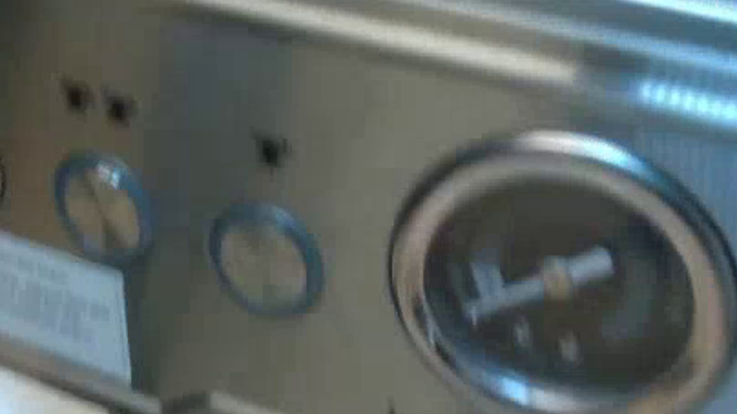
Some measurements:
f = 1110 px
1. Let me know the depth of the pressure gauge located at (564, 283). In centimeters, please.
Approximately 15.6 cm.
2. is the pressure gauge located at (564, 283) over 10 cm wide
No.
